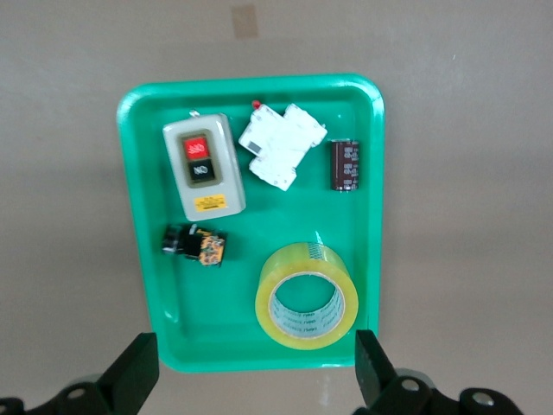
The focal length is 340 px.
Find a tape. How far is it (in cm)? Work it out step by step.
Pixel: (304, 330)
Endpoints: (307, 243), (307, 349)
Apparent span = 349 - 243 = 106 px
Actual span ≈ 11.8 cm
Depth = focal length × actual span / apparent span = 340 × 11.8 / 106 = 37.8 cm
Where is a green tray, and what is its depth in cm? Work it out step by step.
Pixel: (202, 313)
Endpoints: (249, 78), (262, 369)
Apparent span = √((262 - 249)² + (369 - 78)²) = 291 px
Actual span ≈ 33.3 cm
Depth = focal length × actual span / apparent span = 340 × 33.3 / 291 = 38.9 cm
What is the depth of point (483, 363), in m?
0.431
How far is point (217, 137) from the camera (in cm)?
31.0
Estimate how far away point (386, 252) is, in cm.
39.1
